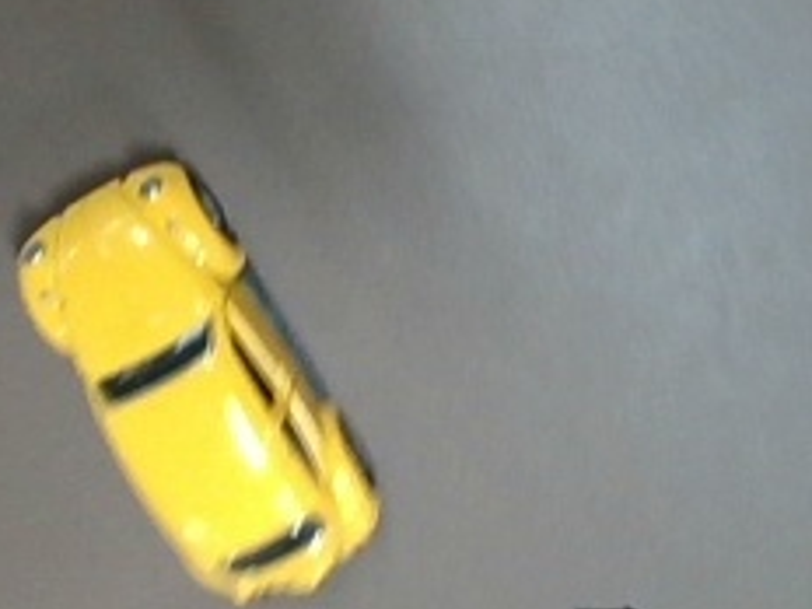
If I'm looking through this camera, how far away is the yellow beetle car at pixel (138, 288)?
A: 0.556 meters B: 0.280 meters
B
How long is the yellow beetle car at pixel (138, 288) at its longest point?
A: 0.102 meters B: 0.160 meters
A
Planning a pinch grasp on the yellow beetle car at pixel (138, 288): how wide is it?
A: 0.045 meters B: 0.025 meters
A
